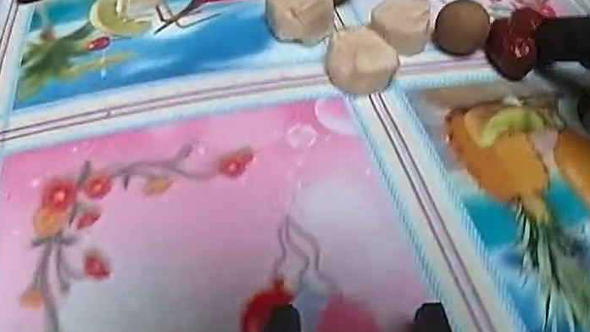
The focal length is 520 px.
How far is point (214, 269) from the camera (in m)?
0.136
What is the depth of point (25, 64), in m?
0.174
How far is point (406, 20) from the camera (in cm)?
19.4
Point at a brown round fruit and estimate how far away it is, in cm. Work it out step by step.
Position in the image: (464, 24)
Opposite edges: (435, 20), (488, 33)
Size in the image = sqrt((488 - 435)**2 + (33 - 20)**2) = 55 px
Physical size ~ 2.1 cm
Distance = focal length * physical size / size in the image = 520 * 2.1 / 55 = 19.9 cm
